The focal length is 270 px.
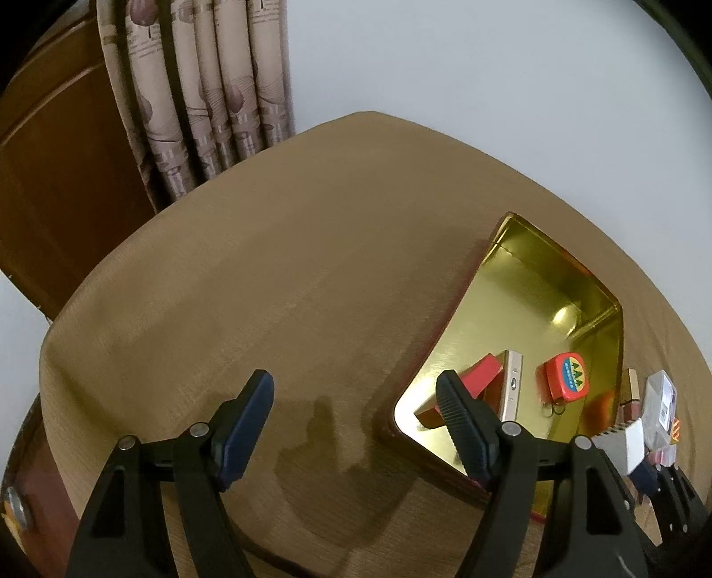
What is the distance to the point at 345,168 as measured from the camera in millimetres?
334

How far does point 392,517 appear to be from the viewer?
0.138 meters

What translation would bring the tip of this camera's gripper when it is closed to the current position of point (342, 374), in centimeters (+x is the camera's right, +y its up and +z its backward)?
(-0.9, -1.5, -6.1)

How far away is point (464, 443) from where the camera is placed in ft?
0.249

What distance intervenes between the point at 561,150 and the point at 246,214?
1.724ft

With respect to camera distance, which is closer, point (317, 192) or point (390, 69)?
point (317, 192)

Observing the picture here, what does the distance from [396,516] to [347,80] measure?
73.1 cm

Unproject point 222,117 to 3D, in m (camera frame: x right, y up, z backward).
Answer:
(-0.342, 0.482, -0.524)

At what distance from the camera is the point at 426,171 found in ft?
1.145

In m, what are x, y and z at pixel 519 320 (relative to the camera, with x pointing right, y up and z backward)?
(0.154, -0.015, -0.225)

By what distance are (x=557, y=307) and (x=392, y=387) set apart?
0.201 meters

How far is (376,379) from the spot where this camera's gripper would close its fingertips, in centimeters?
6.5

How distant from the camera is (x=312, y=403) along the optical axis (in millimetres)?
178

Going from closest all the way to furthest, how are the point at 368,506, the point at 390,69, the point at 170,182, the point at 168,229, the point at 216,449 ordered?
the point at 216,449 < the point at 368,506 < the point at 168,229 < the point at 390,69 < the point at 170,182

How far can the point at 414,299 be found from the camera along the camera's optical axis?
23.0 cm

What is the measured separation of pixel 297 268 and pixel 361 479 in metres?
0.178

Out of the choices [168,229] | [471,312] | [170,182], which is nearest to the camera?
[471,312]

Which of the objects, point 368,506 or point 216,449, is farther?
point 368,506

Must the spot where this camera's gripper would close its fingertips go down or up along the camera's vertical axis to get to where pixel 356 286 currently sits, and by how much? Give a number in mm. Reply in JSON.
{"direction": "up", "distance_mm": 50}

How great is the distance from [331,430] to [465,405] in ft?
0.369

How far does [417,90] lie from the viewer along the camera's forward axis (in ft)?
1.366

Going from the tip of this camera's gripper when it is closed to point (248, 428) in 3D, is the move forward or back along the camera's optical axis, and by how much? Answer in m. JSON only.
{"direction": "back", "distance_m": 0.052}

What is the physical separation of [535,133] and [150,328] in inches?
24.41

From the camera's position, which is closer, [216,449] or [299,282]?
[216,449]

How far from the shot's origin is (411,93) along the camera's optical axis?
0.426 m

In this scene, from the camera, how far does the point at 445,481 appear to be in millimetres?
152

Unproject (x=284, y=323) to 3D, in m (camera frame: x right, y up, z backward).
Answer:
(-0.056, -0.015, -0.209)
